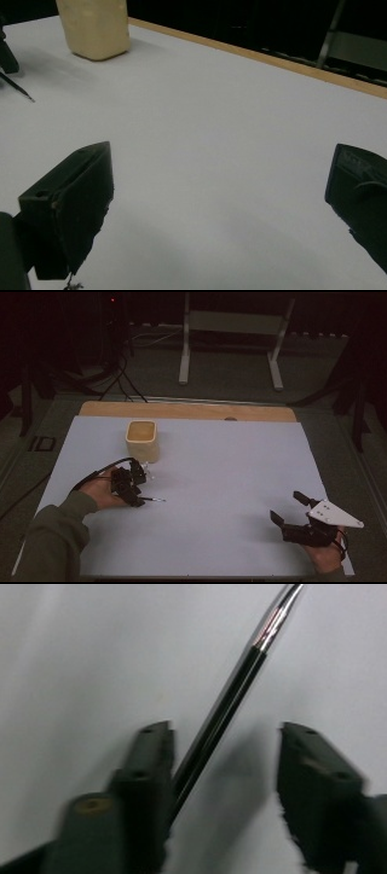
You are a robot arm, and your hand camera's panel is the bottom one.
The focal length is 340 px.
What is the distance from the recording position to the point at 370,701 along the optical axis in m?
0.12

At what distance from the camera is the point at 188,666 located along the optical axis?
114 millimetres

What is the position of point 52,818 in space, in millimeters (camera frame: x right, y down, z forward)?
(-48, 31, 115)

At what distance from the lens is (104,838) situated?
2.35 inches

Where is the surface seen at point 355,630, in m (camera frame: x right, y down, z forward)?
(0.054, -0.033, 0.115)

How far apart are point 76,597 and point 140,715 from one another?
0.04 meters

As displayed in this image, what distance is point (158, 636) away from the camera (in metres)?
0.11

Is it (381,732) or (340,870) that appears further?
(381,732)

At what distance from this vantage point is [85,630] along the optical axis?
112 millimetres

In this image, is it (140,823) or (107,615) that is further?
(107,615)

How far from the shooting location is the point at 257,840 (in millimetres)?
118

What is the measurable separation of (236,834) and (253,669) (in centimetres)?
5.7

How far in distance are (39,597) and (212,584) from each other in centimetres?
5.6

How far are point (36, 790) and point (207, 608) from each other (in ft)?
0.27

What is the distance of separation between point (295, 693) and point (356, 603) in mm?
36

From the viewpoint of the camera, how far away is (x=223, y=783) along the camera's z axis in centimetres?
11.6

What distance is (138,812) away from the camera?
7.3cm

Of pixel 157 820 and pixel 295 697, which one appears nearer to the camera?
pixel 157 820

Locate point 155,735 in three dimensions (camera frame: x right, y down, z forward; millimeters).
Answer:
(-10, 2, 90)

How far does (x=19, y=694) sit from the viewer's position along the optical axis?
112 mm
